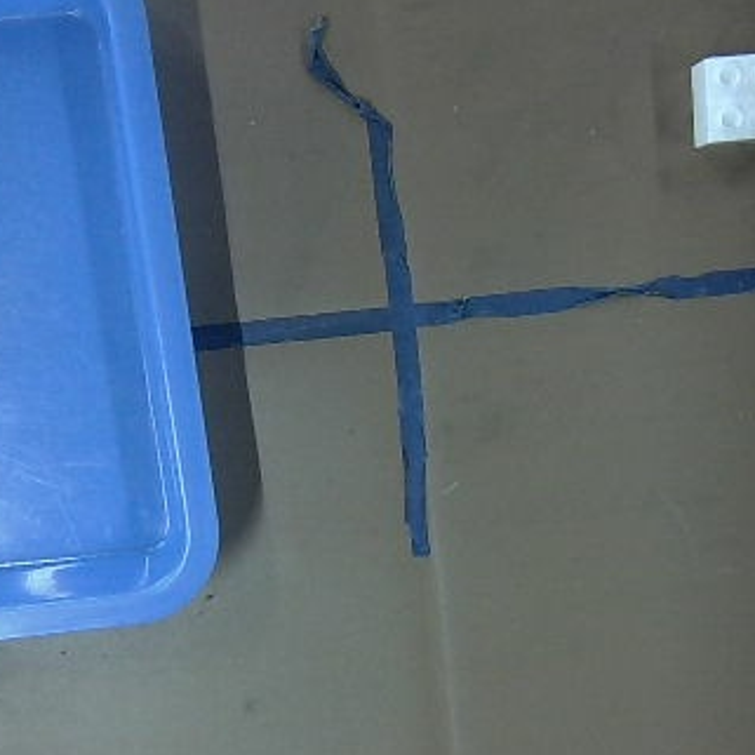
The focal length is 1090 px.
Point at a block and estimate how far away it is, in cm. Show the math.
Pixel: (737, 88)
Opposite edges: (738, 56), (742, 140)
Size in pixels = sqrt((742 - 738)^2 + (140 - 56)^2) = 84 px
Actual size ≈ 3.1 cm
Distance = focal length * actual size / size in pixels = 1090 * 3.1 / 84 = 40.2 cm
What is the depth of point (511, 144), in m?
0.44
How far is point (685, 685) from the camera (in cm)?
48.3
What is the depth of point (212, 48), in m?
0.43
